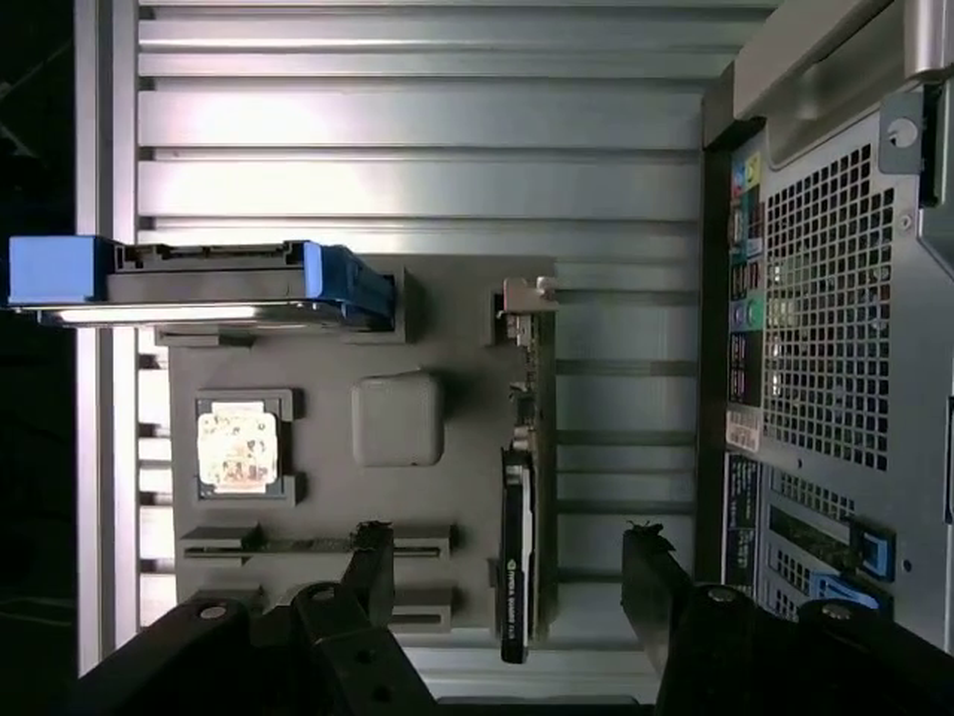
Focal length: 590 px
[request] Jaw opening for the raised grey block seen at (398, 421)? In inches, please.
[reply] 1.1 in
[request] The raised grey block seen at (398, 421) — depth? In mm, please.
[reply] 188 mm
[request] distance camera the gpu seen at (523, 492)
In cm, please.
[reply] 25.2 cm
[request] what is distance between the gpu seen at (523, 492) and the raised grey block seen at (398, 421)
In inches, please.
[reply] 3.4 in
